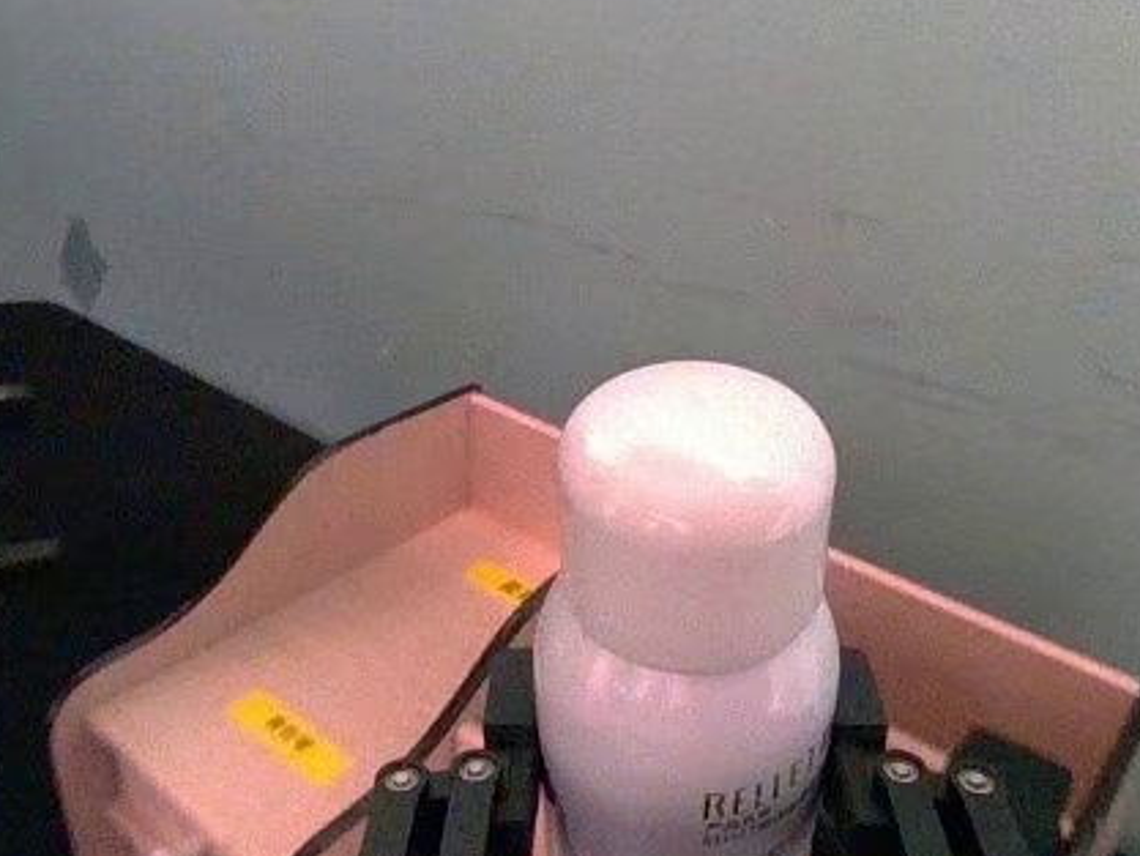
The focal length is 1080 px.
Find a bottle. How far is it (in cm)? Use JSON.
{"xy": [682, 638], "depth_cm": 12.4}
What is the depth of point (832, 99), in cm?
40.9
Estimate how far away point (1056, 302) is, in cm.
38.2
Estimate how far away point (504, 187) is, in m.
0.526
